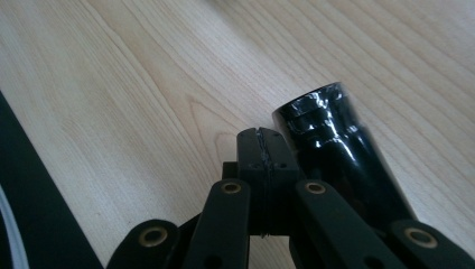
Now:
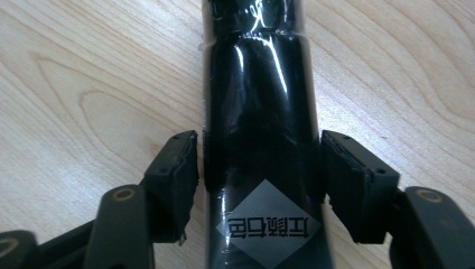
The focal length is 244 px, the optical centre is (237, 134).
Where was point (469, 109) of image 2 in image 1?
out of view
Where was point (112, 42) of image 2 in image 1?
[250, 99]
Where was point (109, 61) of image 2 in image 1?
[244, 112]
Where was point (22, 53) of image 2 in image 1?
[181, 95]
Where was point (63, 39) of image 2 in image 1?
[213, 90]
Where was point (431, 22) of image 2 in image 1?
out of view
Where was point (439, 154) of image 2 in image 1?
out of view
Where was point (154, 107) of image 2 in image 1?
hidden
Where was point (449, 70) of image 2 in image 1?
out of view
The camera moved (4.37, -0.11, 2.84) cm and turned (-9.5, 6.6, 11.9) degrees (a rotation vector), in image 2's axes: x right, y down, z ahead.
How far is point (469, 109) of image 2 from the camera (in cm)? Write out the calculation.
Same point in image 1: out of view, so can't triangulate
Depth by eye ≈ 11.3 cm
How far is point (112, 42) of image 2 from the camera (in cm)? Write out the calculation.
Same point in image 1: (250, 99)
Lens distortion: small
With the camera's turn undone = (250, 99) rotated by (9.5, -6.6, -11.9) degrees = (210, 57)
Shift in x = 210 - 112 = 98 px
Pixels from centre = 210 - 237 = -27 px
Depth = (focal length × move right - pixels from centre × move ahead) / shift = (244 × 4.37 - (-27) × 2.84) / 98 = (1066.28 - (-76.68)) / 98 = 1142.96 / 98 = 11.7 cm
